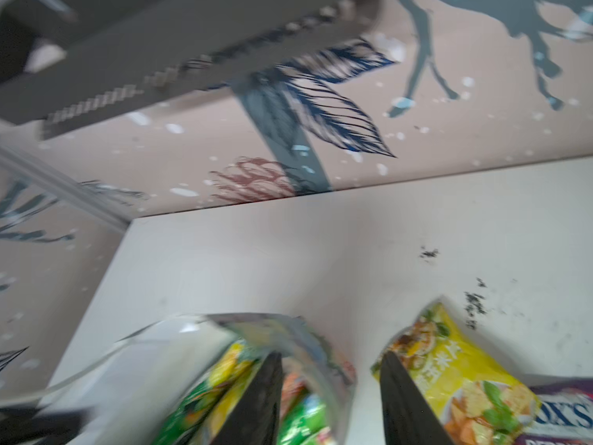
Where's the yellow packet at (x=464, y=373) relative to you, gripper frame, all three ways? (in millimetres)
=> Shift 153 mm to the right, 194 mm down and 124 mm forward.
